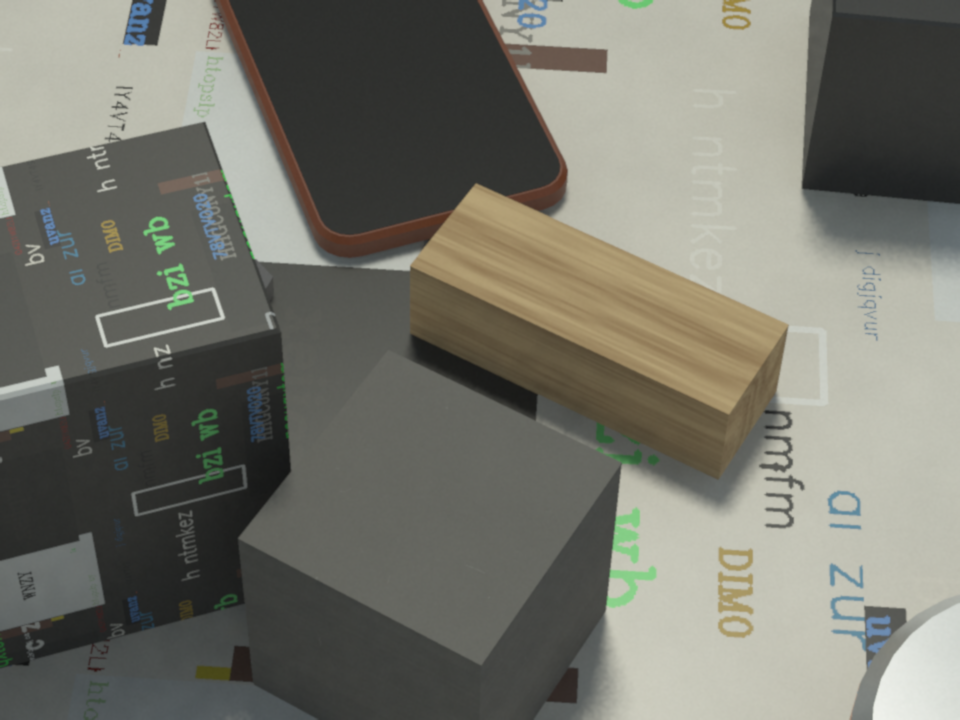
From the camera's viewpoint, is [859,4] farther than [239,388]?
Yes

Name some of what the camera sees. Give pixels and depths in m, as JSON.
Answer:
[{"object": "block", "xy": [597, 329], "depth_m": 0.589}]

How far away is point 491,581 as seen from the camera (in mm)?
505

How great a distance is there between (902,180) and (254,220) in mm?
169

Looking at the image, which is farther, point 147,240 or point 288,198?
point 288,198

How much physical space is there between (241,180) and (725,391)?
151mm

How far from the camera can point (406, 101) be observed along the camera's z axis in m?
0.659

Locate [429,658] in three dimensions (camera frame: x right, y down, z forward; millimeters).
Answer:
(-10, 61, 503)

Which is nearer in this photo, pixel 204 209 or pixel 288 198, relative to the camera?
pixel 204 209

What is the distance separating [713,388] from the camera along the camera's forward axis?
22.76 inches

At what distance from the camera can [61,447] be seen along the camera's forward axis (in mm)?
503

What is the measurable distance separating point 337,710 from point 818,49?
0.220 metres

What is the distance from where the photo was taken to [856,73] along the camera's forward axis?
617mm

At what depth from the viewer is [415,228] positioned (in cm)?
63.3

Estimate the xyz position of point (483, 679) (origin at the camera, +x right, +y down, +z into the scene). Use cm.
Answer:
(0.1, 6.5, 49.9)

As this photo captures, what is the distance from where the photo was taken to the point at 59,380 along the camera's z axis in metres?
0.488

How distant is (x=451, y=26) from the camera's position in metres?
0.677

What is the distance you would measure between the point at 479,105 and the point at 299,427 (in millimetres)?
111
